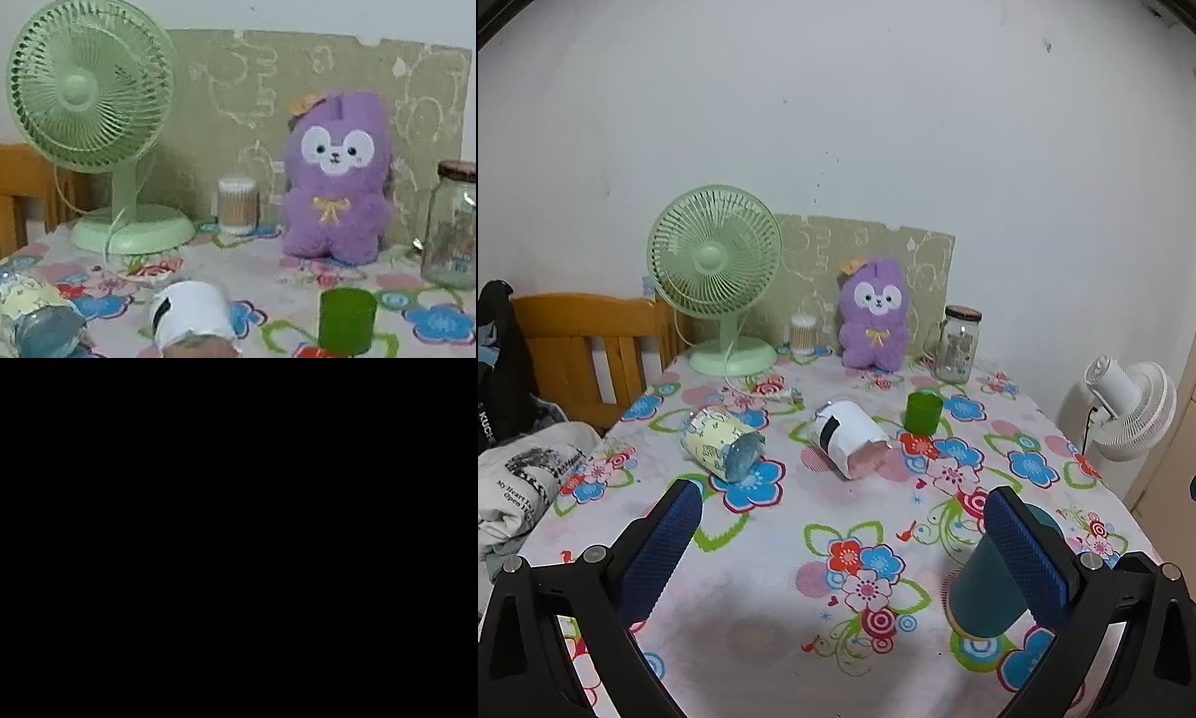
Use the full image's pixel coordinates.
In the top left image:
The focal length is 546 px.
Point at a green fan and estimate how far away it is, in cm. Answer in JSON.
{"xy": [95, 112], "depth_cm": 58.6}
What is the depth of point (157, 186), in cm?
83.4
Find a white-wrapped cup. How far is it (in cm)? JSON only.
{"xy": [196, 337], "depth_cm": 38.4}
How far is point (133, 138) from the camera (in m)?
0.620
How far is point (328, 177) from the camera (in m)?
0.665
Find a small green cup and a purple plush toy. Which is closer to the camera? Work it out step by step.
Small green cup: pixel (347, 322), depth ~ 46.6 cm
Purple plush toy: pixel (338, 183), depth ~ 66.2 cm
Comparison: 46.6 < 66.2
Closer: small green cup
